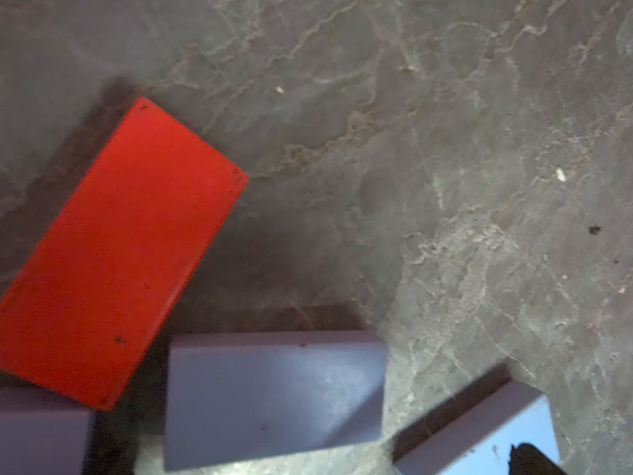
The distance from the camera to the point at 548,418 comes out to 13.7 cm.
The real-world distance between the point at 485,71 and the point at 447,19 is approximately 2.2 cm.
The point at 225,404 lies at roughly 9.4 cm from the camera.
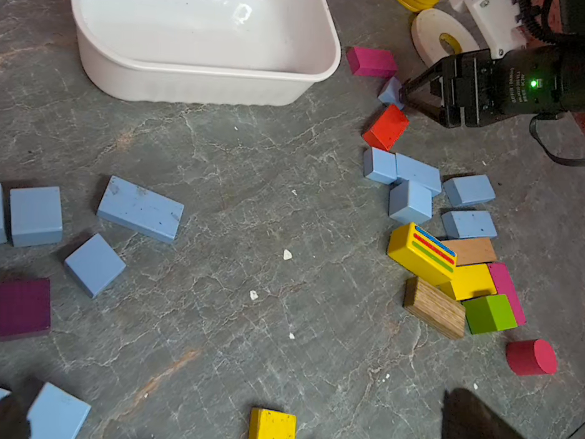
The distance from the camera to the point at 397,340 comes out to 41.0 cm.
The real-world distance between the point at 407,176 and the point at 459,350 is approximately 16.5 cm.
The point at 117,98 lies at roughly 33.6 cm from the camera.
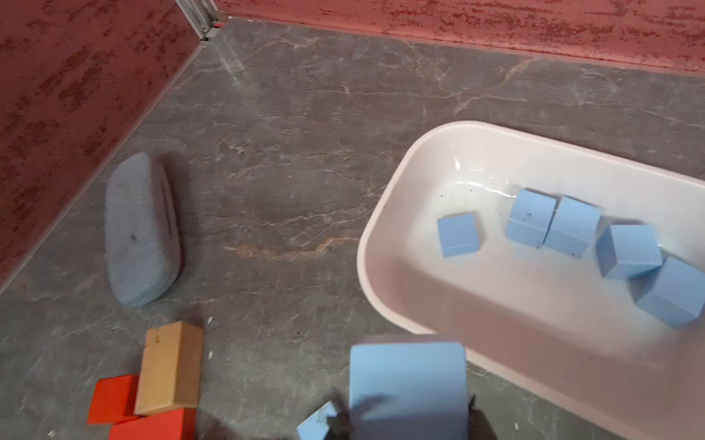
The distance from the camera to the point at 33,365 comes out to 35.9 cm.
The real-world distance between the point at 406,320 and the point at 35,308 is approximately 38.2 cm.
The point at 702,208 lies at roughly 21.0 cm from the camera.
